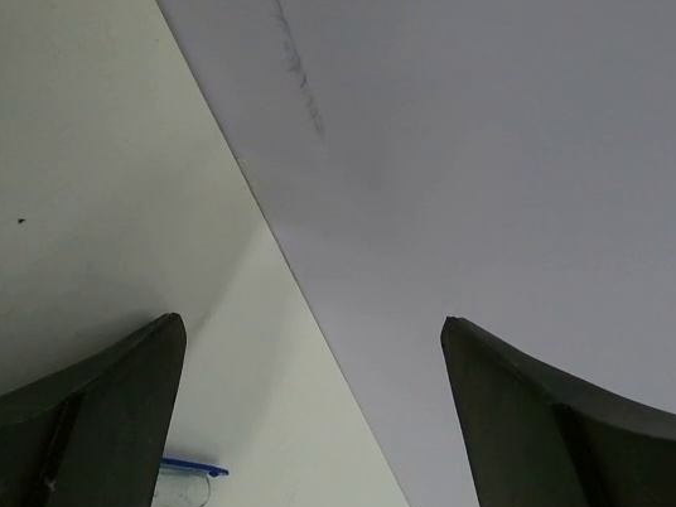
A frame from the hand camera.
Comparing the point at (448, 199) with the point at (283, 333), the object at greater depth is the point at (283, 333).
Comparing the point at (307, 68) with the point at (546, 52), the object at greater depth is the point at (307, 68).
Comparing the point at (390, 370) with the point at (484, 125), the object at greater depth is the point at (390, 370).
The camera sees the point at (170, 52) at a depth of 15.9 cm.
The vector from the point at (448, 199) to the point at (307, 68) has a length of 6.4 cm.
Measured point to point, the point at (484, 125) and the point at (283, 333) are 11.8 cm apart.
